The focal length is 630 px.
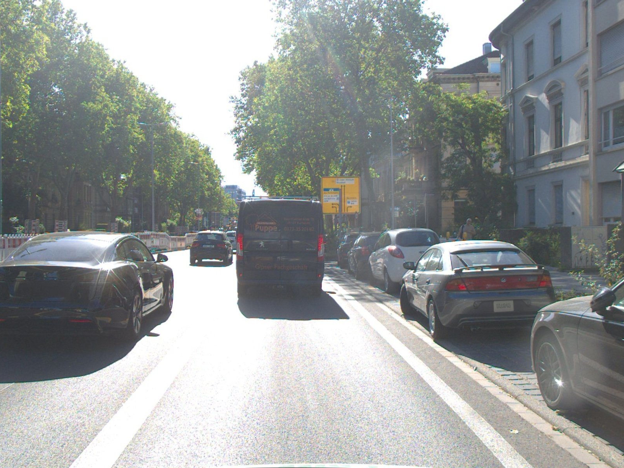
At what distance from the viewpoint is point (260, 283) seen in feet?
45.2

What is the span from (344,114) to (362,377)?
1204 inches

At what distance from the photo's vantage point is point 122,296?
7.87 m

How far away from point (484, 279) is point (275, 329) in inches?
131

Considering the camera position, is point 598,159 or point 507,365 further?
point 598,159

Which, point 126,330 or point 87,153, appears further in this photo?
point 87,153

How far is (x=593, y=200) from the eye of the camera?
1007 inches

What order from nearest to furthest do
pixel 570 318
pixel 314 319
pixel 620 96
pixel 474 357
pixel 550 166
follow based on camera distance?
pixel 570 318 < pixel 474 357 < pixel 314 319 < pixel 620 96 < pixel 550 166

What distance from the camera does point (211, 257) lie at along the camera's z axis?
88.3 feet

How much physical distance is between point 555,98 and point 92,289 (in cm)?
2851

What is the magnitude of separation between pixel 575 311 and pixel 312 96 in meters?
31.0

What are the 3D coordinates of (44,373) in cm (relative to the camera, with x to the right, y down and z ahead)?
(-288, 143, 670)

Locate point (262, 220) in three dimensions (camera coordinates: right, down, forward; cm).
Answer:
(-109, -29, 1381)

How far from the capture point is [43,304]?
287 inches

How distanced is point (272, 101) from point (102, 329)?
3035 centimetres

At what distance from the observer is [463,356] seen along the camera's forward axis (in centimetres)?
796

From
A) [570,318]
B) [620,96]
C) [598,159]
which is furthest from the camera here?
[598,159]

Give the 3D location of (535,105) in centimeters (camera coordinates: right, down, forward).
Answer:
(1170, -643, 3329)

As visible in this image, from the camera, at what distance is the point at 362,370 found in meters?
7.12

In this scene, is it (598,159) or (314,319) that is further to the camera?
(598,159)

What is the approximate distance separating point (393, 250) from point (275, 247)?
3.18 meters

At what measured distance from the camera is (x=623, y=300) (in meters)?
4.65

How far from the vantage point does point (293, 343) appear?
8.69m
